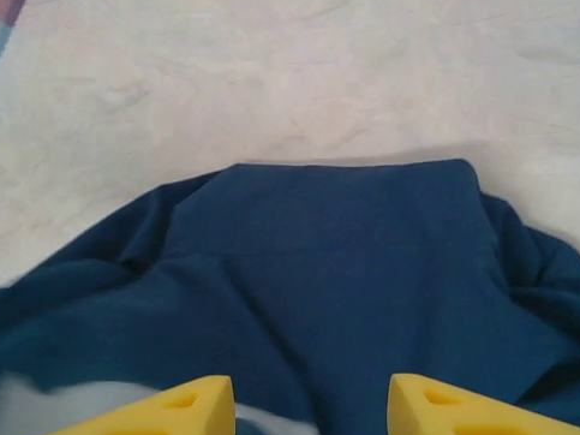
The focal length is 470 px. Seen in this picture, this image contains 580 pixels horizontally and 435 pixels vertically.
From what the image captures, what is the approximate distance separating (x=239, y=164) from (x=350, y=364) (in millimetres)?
187

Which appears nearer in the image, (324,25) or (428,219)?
(428,219)

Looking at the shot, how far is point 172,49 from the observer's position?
0.503 meters

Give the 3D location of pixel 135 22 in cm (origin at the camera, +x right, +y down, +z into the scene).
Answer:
(-17.8, -22.5, 54.8)

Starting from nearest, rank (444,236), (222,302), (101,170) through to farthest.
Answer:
(444,236), (222,302), (101,170)

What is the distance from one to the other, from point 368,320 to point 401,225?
0.065 metres

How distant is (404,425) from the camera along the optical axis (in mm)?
79

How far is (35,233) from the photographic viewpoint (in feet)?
1.703

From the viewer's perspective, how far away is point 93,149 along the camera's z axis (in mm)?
516

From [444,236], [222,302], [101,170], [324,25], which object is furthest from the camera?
[101,170]

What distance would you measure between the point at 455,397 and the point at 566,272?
0.230 metres

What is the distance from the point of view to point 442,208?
293 mm

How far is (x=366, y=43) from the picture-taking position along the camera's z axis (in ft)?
1.283

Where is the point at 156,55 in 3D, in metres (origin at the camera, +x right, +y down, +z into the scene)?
(-0.143, -0.174, 0.512)

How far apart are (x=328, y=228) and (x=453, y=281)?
0.306 ft

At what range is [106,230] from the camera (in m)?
0.398

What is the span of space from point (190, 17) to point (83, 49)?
0.540ft

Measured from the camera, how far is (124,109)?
1.674ft

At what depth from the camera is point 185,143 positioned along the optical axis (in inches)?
17.86

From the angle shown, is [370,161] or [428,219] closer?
[428,219]

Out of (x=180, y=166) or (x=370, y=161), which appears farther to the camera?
(x=180, y=166)

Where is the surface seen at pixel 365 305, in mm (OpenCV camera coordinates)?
(49, 57, 303)

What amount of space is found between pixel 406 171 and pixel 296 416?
0.174 m
